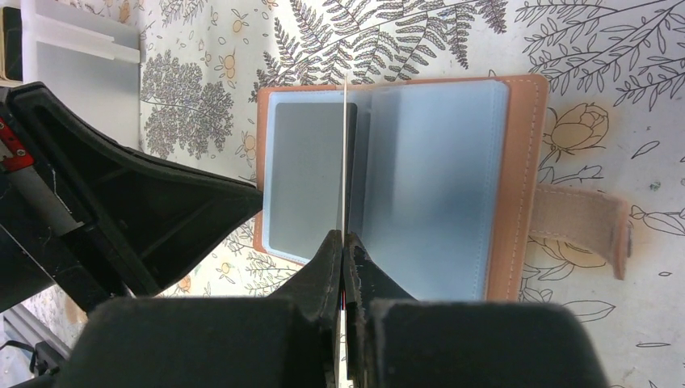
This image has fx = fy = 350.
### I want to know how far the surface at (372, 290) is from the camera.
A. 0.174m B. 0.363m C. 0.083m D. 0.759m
C

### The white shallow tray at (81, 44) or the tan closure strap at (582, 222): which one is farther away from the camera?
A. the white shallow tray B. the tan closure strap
A

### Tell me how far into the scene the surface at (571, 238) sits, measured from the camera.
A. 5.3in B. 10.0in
A

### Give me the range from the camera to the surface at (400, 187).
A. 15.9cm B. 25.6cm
A

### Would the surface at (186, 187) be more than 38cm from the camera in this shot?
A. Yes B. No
B

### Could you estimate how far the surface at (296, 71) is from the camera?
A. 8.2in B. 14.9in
A

